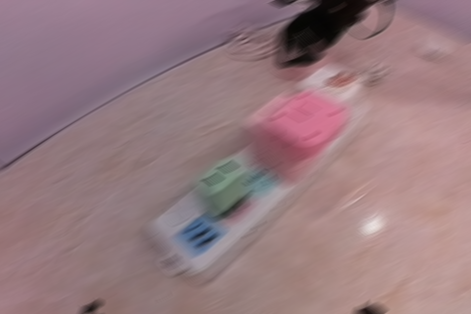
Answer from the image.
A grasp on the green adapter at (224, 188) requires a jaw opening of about five centimetres.
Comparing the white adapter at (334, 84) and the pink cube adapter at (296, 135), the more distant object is the white adapter.
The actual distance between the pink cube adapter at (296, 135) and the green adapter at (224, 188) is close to eight centimetres.
